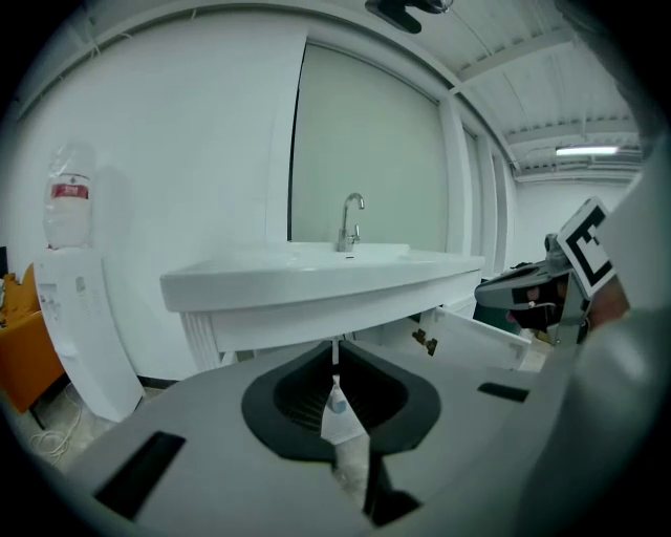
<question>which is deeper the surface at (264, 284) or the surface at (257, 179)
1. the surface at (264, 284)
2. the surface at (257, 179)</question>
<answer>2</answer>
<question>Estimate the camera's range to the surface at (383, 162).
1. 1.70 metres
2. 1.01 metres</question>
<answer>2</answer>
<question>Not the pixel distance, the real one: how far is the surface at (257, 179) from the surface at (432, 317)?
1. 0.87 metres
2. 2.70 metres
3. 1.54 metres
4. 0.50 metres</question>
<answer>1</answer>
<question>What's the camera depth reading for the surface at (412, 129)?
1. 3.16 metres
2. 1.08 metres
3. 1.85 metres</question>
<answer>2</answer>
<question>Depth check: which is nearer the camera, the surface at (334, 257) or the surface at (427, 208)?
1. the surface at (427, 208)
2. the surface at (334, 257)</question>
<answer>2</answer>
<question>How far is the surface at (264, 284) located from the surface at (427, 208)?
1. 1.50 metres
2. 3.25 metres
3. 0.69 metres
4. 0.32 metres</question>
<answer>1</answer>
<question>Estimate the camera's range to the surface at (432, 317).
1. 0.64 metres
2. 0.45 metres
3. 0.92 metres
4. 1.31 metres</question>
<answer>2</answer>
